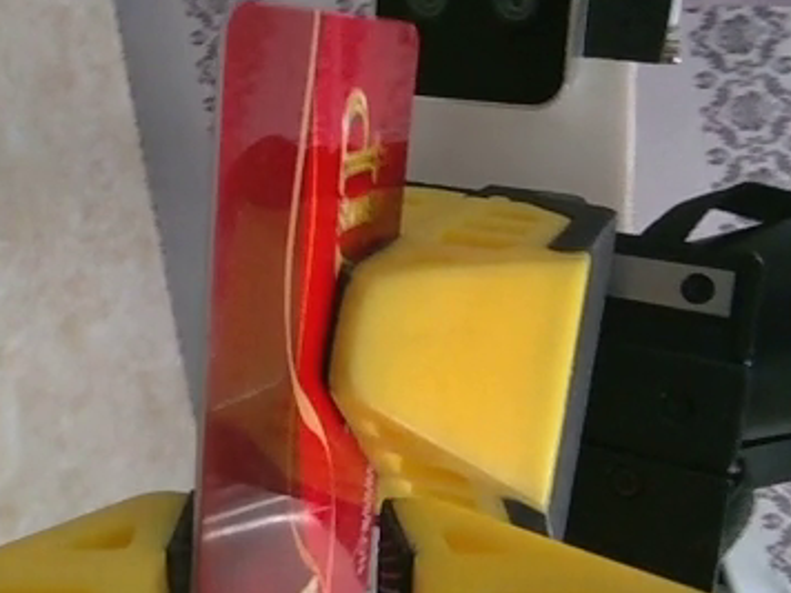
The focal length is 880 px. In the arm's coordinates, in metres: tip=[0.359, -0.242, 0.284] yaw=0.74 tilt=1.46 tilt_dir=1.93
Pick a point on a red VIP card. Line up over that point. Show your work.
Red VIP card: pixel (316, 87)
Going straight down, the gripper lands at: (284, 538)
Error right in the image: about -0.035 m (measured in the arm's xy plane; from this camera angle, the point appears right of the landing spot)
Error up in the image: about 0.030 m
Image right, in the arm's axes = (cos(yaw), sin(yaw)) = (cos(0.74), sin(0.74)) = (0.738, 0.674)
Image up, in the arm's axes = (-sin(yaw), cos(yaw)) = (-0.674, 0.738)
Move = error right * image right + error up * image up = -0.035 * (0.738, 0.674) + 0.030 * (-0.674, 0.738) = (-0.046, -0.001) m
New position = tip + move = (0.359, -0.242) + (-0.046, -0.001) = (0.313, -0.243) m
Distance to move = sqrt((-0.046)^2 + (-0.001)^2) = 0.046 m
Lined up already (within 0.02 m)? 0.046 >= 0.02, so no
